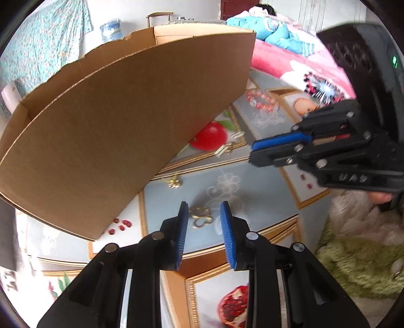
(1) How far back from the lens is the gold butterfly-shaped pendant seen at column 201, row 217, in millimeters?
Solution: I'd say 127 mm.
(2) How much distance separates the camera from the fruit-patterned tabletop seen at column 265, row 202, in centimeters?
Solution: 13.3 cm, roughly.
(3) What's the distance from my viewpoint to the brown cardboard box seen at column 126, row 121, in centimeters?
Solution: It's roughly 8.3 cm from the lens.
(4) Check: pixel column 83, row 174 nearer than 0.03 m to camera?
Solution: No.
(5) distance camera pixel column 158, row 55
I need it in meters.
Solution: Pixel column 158, row 55 sits about 0.070 m away.
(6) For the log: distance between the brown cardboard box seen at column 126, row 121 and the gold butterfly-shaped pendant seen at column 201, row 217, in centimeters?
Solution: That's roughly 9.4 cm.
